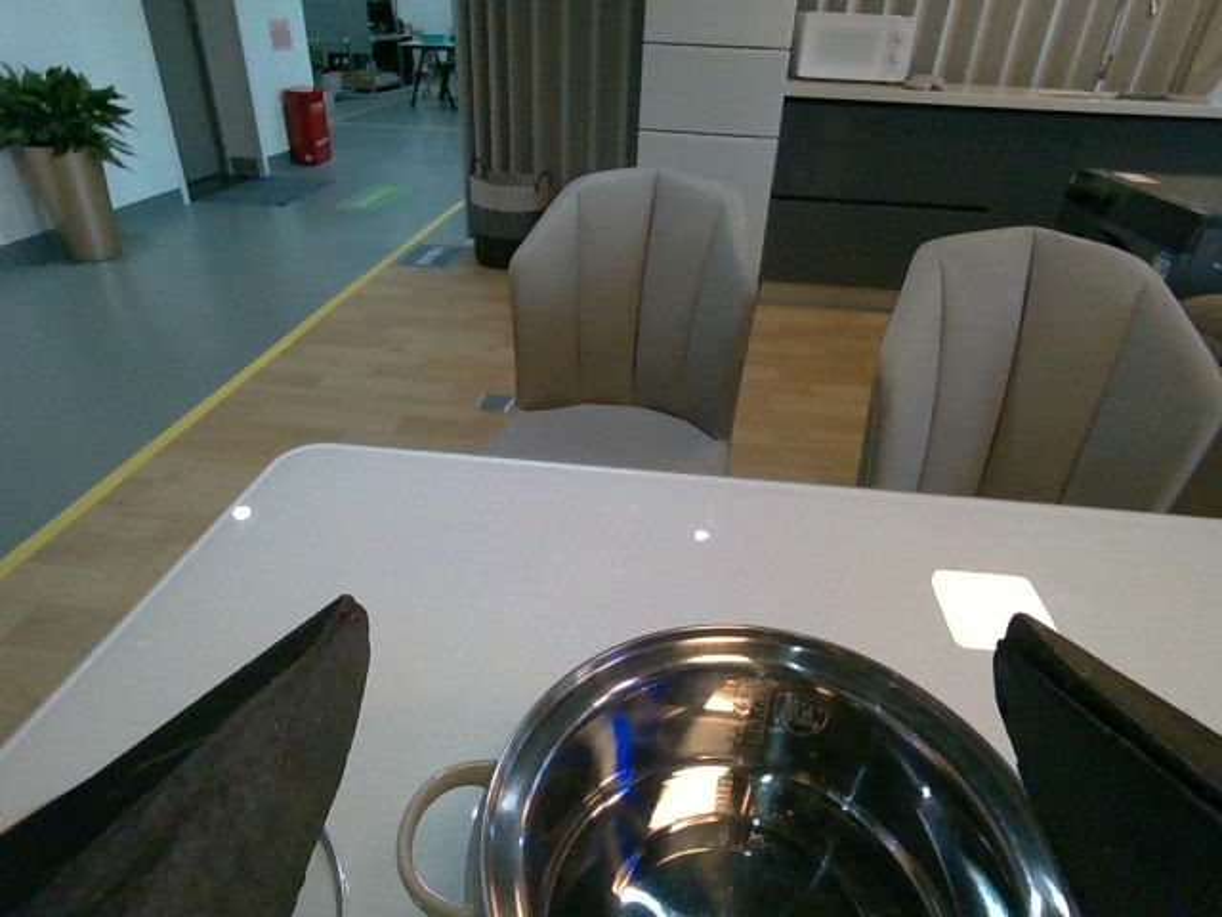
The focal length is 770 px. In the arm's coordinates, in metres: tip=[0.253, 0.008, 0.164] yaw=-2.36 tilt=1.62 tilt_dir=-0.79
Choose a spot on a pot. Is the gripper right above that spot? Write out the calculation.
Pot: pixel (764, 652)
Spot straight below the gripper: below the image
Error right in the image: about 0.080 m
Error up in the image: about 0.232 m
Image right, in the arm's axes = (cos(yaw), sin(yaw)) = (cos(-2.36), sin(-2.36)) = (-0.710, -0.704)
Image up, in the arm's axes = (-sin(yaw), cos(yaw)) = (0.704, -0.710)
Move = error right * image right + error up * image up = 0.080 * (-0.710, -0.704) + 0.232 * (0.704, -0.710) = (0.107, -0.221) m
Goal = tip + move = (0.253, 0.008) + (0.107, -0.221) = (0.360, -0.213) m
Distance to move = sqrt(0.107^2 + (-0.221)^2) = 0.246 m
Lined up (within 0.02 m)? 0.246 >= 0.02, so no
